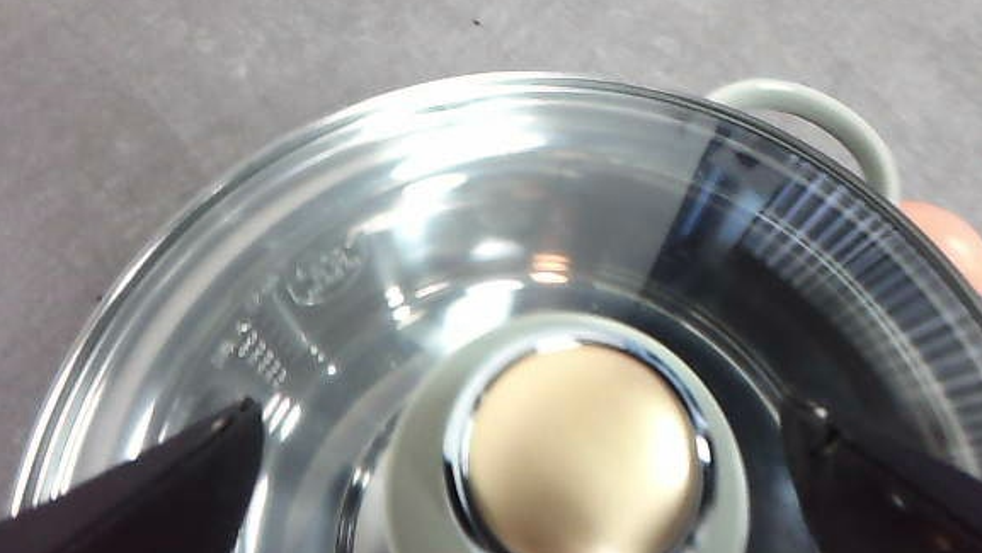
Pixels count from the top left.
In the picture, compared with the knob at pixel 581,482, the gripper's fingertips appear higher.
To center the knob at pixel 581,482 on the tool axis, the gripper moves 1.0 centimetres to the right and 0.8 centimetres down.
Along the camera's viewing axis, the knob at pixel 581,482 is 12.9 centimetres out.
